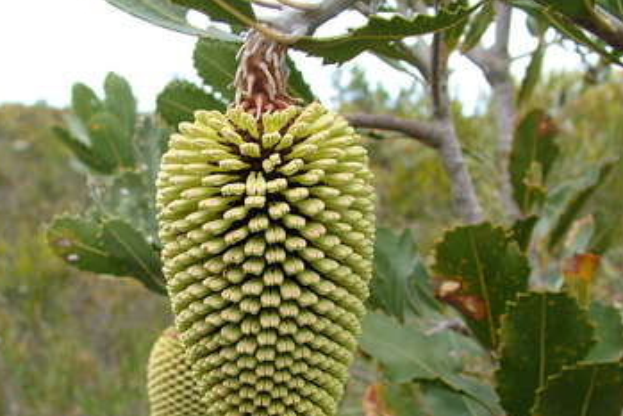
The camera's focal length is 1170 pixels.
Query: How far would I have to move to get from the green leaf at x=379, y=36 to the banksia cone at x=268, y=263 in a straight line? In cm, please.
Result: 8.0
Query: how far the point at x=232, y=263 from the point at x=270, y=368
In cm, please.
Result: 3.6
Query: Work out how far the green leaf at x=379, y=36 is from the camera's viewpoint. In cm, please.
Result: 36.8
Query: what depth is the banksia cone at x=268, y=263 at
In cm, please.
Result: 37.7
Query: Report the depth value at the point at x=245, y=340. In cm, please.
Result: 37.7
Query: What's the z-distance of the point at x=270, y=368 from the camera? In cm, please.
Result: 37.5
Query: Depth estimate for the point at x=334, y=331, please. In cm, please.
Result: 38.2
